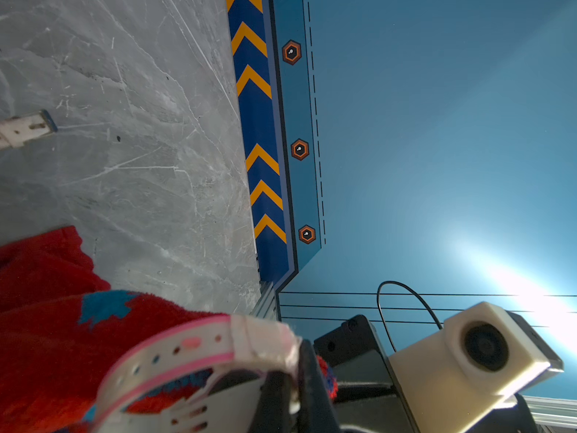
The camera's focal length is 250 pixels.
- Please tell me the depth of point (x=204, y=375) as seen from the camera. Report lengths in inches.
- Roughly 3.2 inches.
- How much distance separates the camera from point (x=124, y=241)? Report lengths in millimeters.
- 243 millimeters, roughly.
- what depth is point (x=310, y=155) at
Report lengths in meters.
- I'd say 0.585 meters.
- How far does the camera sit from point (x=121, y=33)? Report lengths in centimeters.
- 24.7 centimeters or so.
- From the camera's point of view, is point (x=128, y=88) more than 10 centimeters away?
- yes
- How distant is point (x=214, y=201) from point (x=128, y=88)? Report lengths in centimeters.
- That's roughly 18.4 centimeters.
